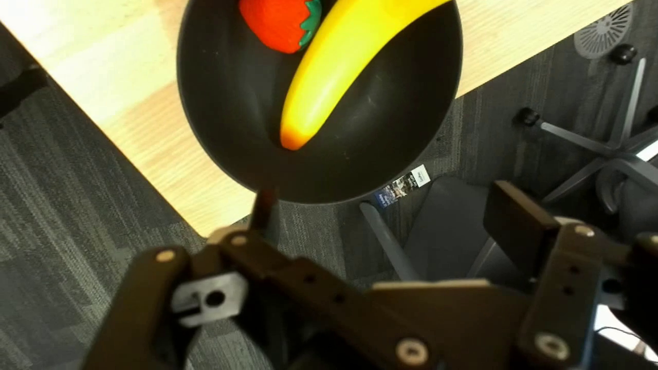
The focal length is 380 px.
Say which is nearer to the lens: the surface at (584, 289) or the black bowl at pixel (370, 139).
The surface at (584, 289)
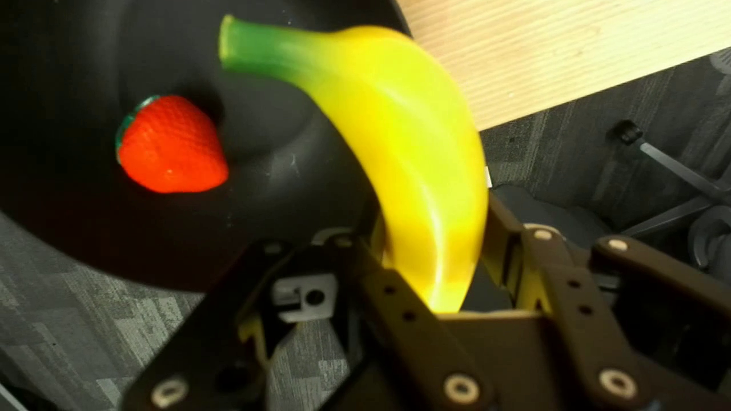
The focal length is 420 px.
Say which is nearer to the lens: the strawberry at pixel (171, 145) or the banana at pixel (411, 142).
The banana
